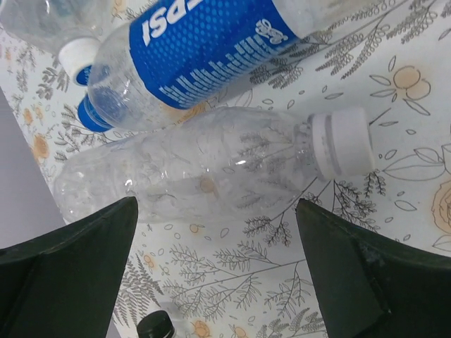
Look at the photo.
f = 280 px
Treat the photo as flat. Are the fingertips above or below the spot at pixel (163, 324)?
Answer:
The fingertips appear above the spot at pixel (163, 324) in the photo.
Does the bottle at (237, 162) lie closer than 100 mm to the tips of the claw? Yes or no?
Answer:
yes
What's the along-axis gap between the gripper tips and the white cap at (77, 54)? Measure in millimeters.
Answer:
Approx. 96 mm.
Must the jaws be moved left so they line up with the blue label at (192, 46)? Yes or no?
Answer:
yes
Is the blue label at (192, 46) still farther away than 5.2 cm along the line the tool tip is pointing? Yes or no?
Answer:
no
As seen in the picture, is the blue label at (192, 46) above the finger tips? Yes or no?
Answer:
Yes.
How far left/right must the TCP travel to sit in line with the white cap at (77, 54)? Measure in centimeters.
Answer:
9.5 cm left, more or less.
